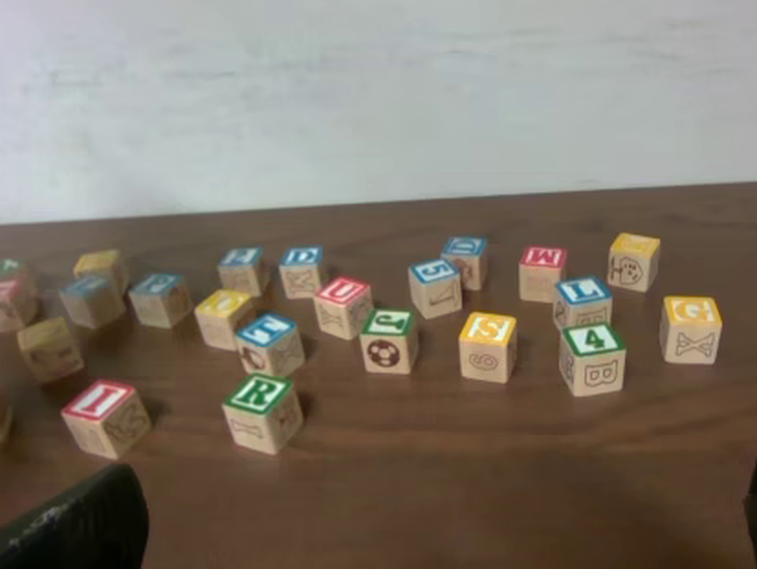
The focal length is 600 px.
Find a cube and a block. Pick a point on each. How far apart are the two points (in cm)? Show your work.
Cube: at (690, 322), depth: about 35.5 cm
Block: at (107, 421), depth: about 32.7 cm
Offset in the image plane: about 33.9 cm
Depth offset = 35.5 - 32.7 = 2.8 cm
Straight-line distance = sqrt(offset in the image plane^2 + depth offset^2) = sqrt(33.9^2 + 2.8^2) = 34.0 cm
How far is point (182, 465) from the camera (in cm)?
33.0
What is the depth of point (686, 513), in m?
0.276
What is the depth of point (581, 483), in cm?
29.7
